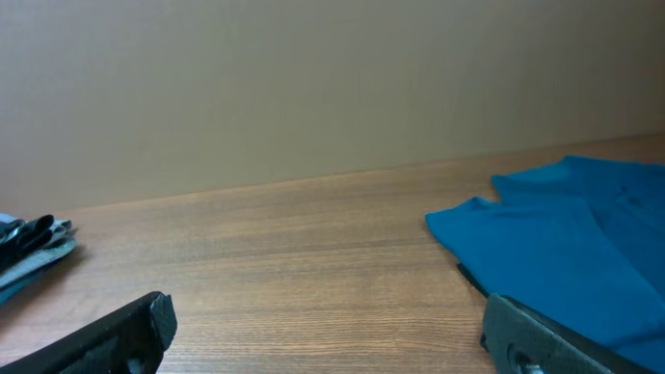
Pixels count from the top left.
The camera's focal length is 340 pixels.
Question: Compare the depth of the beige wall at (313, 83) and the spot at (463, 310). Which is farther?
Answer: the beige wall at (313, 83)

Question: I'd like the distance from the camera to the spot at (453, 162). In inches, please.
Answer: 23.2 in

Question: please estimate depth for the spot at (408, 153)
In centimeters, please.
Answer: 60.9 cm

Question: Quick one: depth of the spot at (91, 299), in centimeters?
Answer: 43.1 cm

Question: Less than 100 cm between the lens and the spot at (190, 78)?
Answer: yes

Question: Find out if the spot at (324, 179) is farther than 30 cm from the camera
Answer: yes

